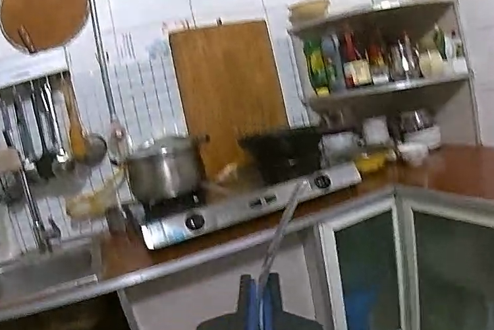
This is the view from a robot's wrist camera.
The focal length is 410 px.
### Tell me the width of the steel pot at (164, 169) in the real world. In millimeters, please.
230 mm

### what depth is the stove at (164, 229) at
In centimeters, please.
106.1 cm

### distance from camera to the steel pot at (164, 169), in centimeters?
116.6 cm

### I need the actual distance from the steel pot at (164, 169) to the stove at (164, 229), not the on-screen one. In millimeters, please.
193 mm

